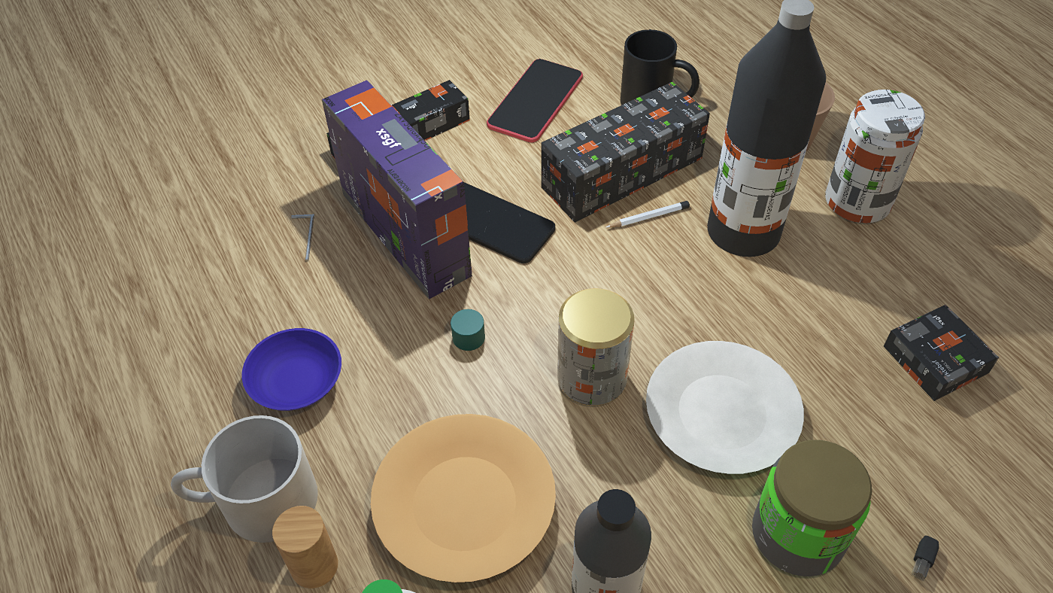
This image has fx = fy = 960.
Q: How far back is the plate seen at <462, 497> relative to the jar seen at <811, 507>, as seen by the camera?
A: 12.4 cm more distance.
Q: How far back is the phone seen at <505, 226> relative to the spot at pixel <438, 509>, as seen by the camera?
A: 22.5 cm more distance.
Q: How far back is the spot at pixel <496, 243> relative to the spot at pixel <56, 577>, as seen by the camera?
A: 24.1 cm more distance.
Q: How far back is the spot at pixel <717, 137> relative to the spot at pixel <627, 315>, as seen by the camera?
A: 31.9 cm more distance.
Q: Quick check: how far is the spot at pixel <496, 243> from the jar seen at <811, 507>?
A: Around 48.9 cm.
Q: Depth of the mug seen at <651, 71> from the viewer?
A: Somewhere near 122.4 cm.
Q: Identify whichever of the spot at pixel <293, 553> and the spot at pixel <908, 317> lies farther from the camera.
A: Probably the spot at pixel <908, 317>.
